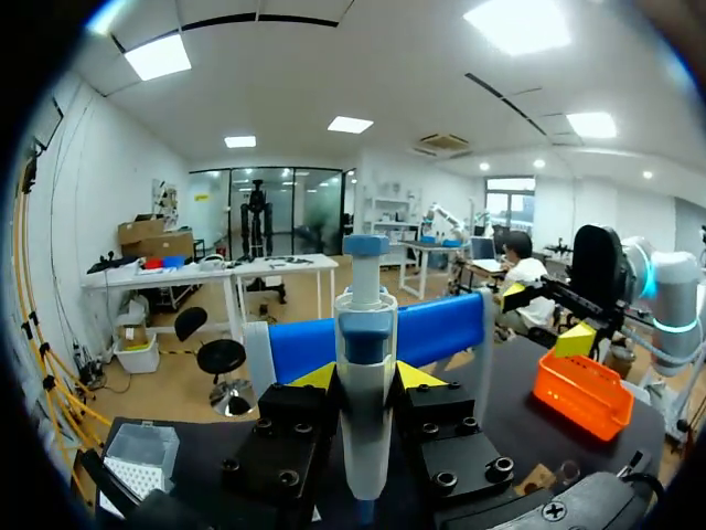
Q1. Which of the point at (x=510, y=445) and the point at (x=363, y=214) is the camera farther from?
A1. the point at (x=363, y=214)

Q2. From the camera, how far is the point at (x=164, y=231) in metres?
A2. 2.99m

Q3. is the point at (x=531, y=388) closer than 0.3m to the camera
A3. no

Q4. Which one is more in the foreground, the point at (x=186, y=163) or the point at (x=343, y=168)?
A4. the point at (x=186, y=163)

